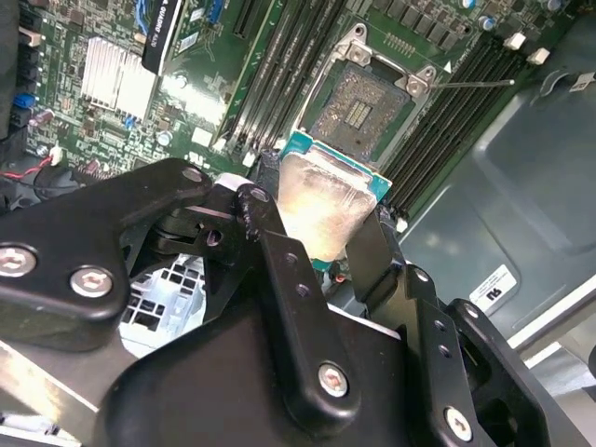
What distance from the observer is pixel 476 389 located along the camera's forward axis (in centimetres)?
9.9

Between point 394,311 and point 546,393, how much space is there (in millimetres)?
41

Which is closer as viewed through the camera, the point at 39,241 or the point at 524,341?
the point at 39,241

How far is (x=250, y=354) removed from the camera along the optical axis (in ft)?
0.220

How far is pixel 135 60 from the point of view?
23.9 cm

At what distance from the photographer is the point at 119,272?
0.065 meters

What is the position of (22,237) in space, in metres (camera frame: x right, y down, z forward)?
(-0.045, 0.003, 0.061)

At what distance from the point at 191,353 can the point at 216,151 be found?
24.0 centimetres

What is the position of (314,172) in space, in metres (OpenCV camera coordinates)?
(0.007, -0.018, 0.139)

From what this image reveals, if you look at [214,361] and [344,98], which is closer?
[214,361]

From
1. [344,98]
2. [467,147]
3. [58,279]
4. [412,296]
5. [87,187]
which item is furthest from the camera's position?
[467,147]

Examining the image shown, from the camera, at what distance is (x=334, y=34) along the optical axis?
0.776ft

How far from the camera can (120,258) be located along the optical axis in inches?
2.67

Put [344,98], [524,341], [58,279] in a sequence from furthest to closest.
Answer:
[344,98] → [524,341] → [58,279]

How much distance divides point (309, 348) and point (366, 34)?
0.744 feet

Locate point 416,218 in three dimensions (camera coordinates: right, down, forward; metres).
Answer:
(0.102, -0.003, 0.312)

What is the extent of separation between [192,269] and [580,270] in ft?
0.994

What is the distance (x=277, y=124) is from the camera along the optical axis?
26.9cm

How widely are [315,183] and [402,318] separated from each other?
0.062 meters

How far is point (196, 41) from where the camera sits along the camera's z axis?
0.216 meters

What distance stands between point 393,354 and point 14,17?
26.3 cm

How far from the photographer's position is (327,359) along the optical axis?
6.5 cm

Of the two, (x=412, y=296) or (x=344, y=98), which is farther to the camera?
(x=344, y=98)
